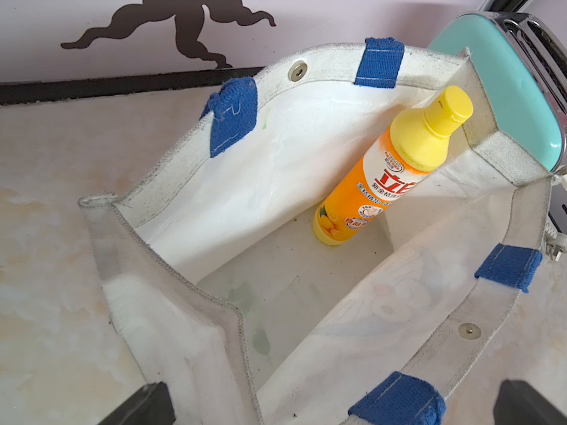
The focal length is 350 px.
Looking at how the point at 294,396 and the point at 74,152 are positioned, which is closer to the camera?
the point at 294,396

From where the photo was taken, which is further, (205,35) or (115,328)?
(205,35)

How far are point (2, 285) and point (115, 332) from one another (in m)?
0.097

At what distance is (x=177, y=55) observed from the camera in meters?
0.486

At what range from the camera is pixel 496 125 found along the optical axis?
268mm

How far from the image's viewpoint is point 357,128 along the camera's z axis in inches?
12.48

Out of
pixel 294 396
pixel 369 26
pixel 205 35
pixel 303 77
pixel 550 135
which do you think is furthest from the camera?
pixel 369 26

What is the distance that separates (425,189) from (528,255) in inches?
4.62

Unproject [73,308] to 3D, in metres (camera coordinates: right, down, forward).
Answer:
(-0.183, 0.080, 0.345)

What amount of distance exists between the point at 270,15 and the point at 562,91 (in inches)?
16.08

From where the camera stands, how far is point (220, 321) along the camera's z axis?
0.511 feet

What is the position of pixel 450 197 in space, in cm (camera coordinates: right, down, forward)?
(16.9, -1.5, 33.4)

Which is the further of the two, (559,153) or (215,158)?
(559,153)

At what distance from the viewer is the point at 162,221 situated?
20.1cm

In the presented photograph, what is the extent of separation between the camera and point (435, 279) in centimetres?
26.7

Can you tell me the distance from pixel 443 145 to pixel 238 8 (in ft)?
1.097

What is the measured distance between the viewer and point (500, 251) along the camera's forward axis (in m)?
0.268

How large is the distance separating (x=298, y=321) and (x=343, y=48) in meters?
0.273

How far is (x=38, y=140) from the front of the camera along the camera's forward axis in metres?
0.394

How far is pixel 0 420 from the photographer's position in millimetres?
303

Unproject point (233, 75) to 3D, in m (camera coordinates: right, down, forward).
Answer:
(-0.070, -0.191, 0.534)

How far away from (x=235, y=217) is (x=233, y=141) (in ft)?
0.437

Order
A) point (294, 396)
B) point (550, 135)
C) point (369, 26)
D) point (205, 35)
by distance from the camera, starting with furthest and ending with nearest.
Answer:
1. point (369, 26)
2. point (205, 35)
3. point (550, 135)
4. point (294, 396)
